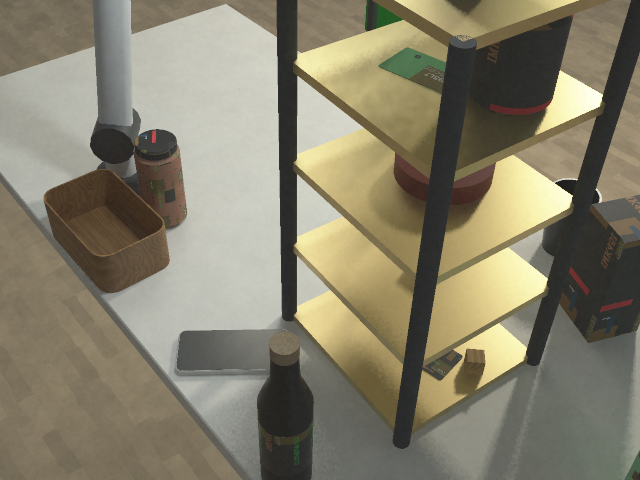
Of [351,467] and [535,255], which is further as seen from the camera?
[535,255]

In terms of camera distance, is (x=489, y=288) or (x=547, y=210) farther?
(x=489, y=288)

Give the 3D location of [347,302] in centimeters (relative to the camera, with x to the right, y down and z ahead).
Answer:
(3.3, 7.4, 94.9)

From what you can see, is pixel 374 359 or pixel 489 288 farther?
pixel 374 359

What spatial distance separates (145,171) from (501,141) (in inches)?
23.75

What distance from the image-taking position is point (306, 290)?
115.5 centimetres

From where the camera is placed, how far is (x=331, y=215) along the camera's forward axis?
128.0 centimetres

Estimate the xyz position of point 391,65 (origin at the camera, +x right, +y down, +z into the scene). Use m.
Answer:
(0.075, -0.183, 0.837)

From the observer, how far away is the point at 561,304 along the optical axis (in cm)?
113.9

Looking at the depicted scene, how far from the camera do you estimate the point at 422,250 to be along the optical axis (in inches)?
29.52

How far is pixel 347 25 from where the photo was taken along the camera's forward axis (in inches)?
145.66

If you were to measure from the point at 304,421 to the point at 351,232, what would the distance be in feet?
0.954

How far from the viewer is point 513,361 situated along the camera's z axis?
1.051 meters

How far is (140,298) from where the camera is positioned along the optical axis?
1.137 meters

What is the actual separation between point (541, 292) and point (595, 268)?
12.2 centimetres

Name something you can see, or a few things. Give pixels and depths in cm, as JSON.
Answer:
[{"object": "jar", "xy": [161, 174], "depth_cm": 117.2}, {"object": "bin", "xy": [107, 230], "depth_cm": 123.8}]

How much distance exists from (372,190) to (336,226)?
16.1cm

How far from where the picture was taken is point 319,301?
44.24 inches
